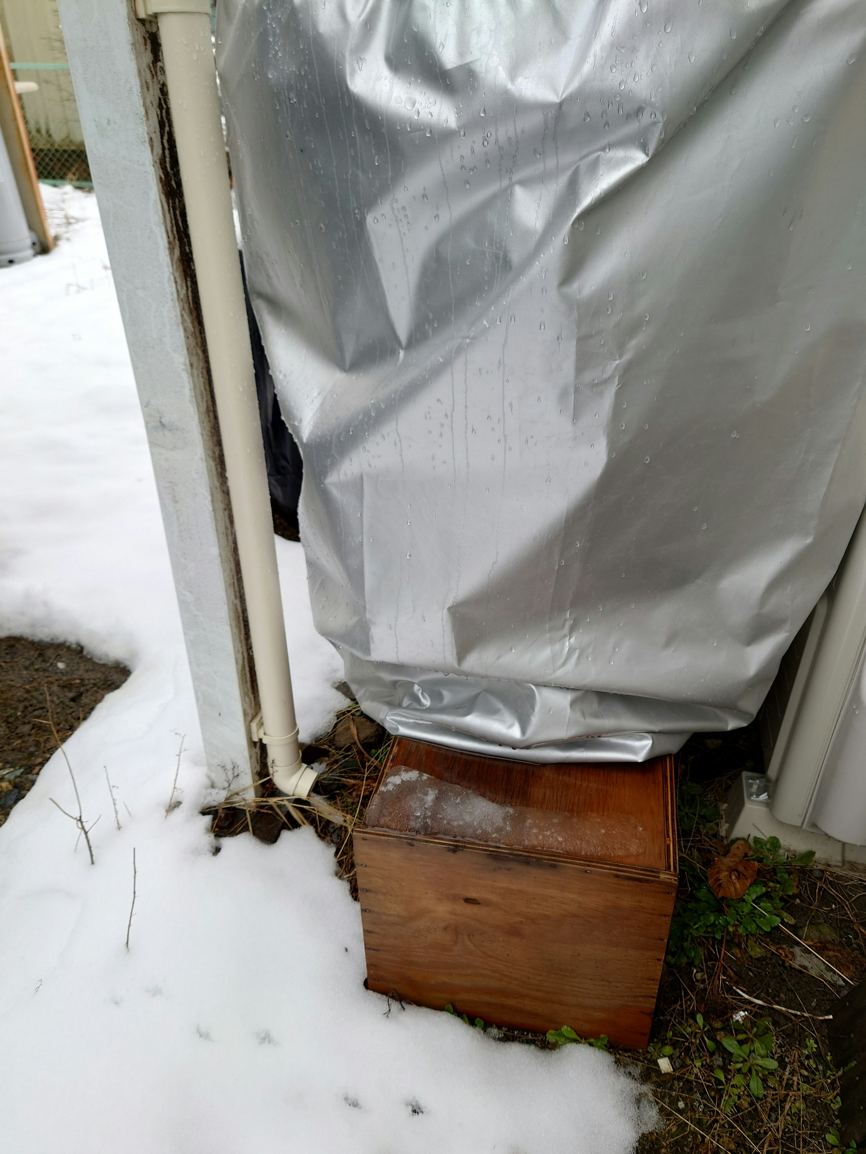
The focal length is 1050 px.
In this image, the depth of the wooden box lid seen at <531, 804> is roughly 120.4 centimeters.
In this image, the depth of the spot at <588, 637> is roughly 115.5 centimeters.
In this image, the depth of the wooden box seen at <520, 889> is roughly 116.5 centimeters.
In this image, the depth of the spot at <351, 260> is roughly 106.0 centimeters.
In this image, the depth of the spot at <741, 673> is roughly 117.3 centimeters.
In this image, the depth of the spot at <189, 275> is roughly 119.3 centimeters.
